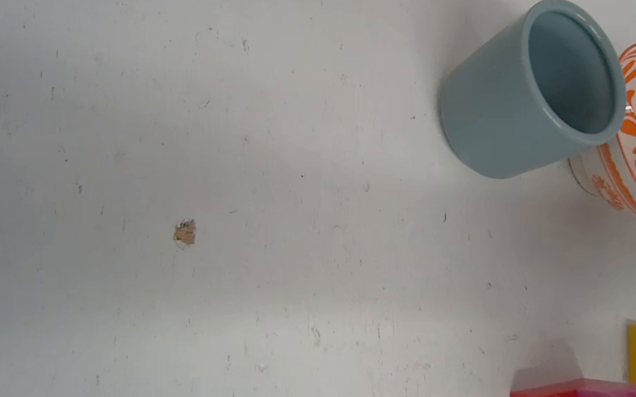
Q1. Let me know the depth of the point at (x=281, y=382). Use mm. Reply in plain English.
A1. From the lens, the point at (x=281, y=382) is about 218 millimetres away.

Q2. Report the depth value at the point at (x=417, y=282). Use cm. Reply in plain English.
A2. In this image, the depth of the point at (x=417, y=282) is roughly 25.7 centimetres.

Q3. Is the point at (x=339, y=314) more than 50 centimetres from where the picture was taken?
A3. No.

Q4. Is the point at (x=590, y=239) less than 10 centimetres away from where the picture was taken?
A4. No.

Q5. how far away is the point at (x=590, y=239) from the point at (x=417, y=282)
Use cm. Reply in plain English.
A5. The distance of the point at (x=417, y=282) from the point at (x=590, y=239) is about 14.9 centimetres.

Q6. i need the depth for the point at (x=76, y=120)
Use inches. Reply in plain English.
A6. The distance from the camera to the point at (x=76, y=120) is 8.2 inches.

